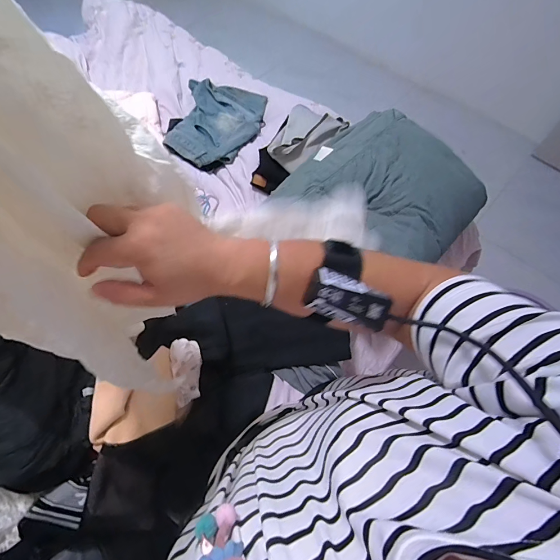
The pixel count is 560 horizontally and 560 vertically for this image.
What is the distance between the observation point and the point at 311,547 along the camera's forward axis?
7.68 inches

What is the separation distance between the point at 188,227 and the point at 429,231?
73.3 cm

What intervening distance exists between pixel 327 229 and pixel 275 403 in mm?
470

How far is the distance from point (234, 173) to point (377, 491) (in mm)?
972

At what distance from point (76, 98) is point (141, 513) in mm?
701

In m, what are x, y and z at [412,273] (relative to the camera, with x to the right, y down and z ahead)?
(0.122, -0.006, 0.304)

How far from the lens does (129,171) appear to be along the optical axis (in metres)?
0.28

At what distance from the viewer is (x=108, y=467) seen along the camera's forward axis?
612 mm

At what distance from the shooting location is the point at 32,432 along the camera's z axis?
0.59 meters

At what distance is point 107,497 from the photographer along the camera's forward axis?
60.4 cm

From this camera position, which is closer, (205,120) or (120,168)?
(120,168)

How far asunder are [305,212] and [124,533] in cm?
67.5

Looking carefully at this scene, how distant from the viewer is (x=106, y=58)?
123.1cm

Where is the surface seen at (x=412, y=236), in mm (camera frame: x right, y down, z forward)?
(336, -110, 836)

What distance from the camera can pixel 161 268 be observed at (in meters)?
0.26

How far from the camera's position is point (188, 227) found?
278 millimetres

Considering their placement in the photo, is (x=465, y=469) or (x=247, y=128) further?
(x=247, y=128)

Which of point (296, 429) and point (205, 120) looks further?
point (205, 120)

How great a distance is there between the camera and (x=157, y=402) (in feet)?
2.06

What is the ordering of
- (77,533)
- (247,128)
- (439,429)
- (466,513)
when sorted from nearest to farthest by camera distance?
(466,513) < (439,429) < (77,533) < (247,128)

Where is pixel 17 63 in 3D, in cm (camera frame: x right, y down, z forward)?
(-15.2, -12.6, 19.3)

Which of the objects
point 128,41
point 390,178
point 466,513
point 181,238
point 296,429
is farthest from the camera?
point 128,41

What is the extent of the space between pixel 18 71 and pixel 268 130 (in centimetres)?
99.6
